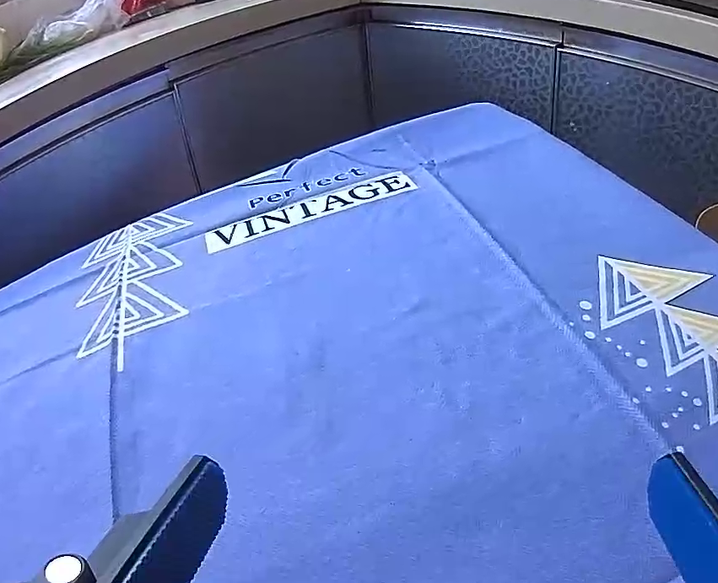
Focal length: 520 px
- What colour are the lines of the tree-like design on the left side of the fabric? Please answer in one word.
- White
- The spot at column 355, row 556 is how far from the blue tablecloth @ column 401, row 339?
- About 127mm
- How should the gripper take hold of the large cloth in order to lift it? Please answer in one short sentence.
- It should pinch a fold or a loose edge of the fabric and lift it gently.
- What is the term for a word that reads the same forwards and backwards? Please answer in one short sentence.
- Such a word is called a palindrome.
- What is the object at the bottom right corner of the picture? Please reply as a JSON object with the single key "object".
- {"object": "gripper finger"}
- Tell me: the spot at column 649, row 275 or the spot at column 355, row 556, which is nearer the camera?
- The spot at column 355, row 556
